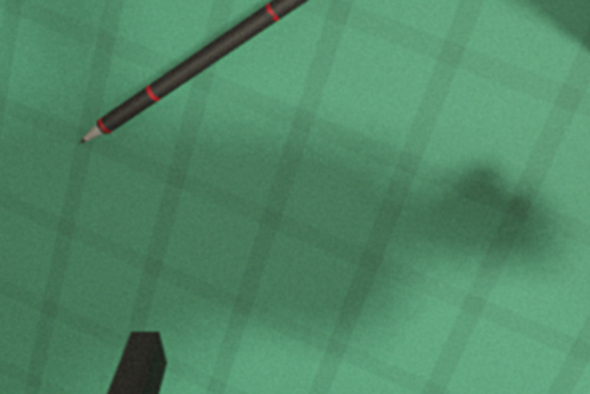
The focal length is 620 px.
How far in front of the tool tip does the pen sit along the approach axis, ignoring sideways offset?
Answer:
Still 11.4 centimeters.
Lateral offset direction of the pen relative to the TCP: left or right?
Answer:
Confirmed: left.
